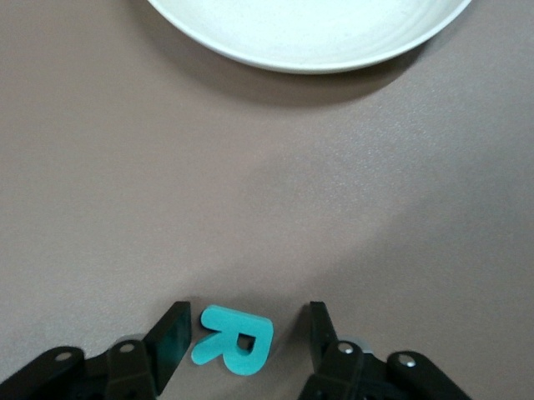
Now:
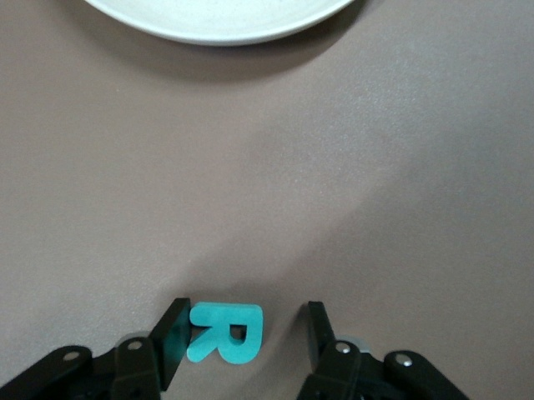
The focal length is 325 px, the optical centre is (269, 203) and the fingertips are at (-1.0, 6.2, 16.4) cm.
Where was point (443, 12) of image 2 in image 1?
[501, 61]
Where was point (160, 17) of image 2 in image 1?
[230, 40]
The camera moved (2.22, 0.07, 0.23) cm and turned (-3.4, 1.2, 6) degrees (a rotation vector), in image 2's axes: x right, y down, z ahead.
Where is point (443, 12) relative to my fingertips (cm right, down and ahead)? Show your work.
Same point in image 1: (501, 61)
Lens distortion: small
Without the rotation = (501, 61) rotated by (3.4, -1.2, -6) degrees = (480, 16)
Disparity in x = 480 - 443 = 37 px
Pixels from centre = 480 - 269 = 211 px
Depth = (focal length * move right - pixels from centre * move ahead) / disparity = (325 * 2.22 - 211 * 0.23) / 37 = (721.5 - 48.53) / 37 = 672.97 / 37 = 18.2 cm
Right of the camera: about 9.9 cm
Down from the camera: about -10.8 cm
Offset = (right, down, depth) - fingertips = (9.9, -10.8, 18.2) - (-1.0, 6.2, 16.4) = (10.9, -17.0, 1.8) cm
Would the fingertips close on that exact spot? no
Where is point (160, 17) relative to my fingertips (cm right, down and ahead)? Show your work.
Same point in image 1: (230, 40)
Lens distortion: small
Without the rotation = (230, 40) rotated by (3.4, -1.2, -6) degrees = (203, 20)
Disparity in x = 203 - 160 = 43 px
Pixels from centre = 203 - 269 = -66 px
Depth = (focal length * move right - pixels from centre * move ahead) / disparity = (325 * 2.22 - (-66) * 0.23) / 43 = (721.5 - (-15.18)) / 43 = 736.68 / 43 = 17.1 cm
Right of the camera = (x - centre x) * depth / focal length = (160 - 269) * 17.1 / 325 = -5.7 cm
Down from the camera = (y - centre y) * depth / focal length = (17 - 203) * 17.1 / 325 = -9.8 cm
Offset = (right, down, depth) - fingertips = (-5.7, -9.8, 17.1) - (-1.0, 6.2, 16.4) = (-4.7, -16.0, 0.7) cm
Would the fingertips close on that exact spot? no
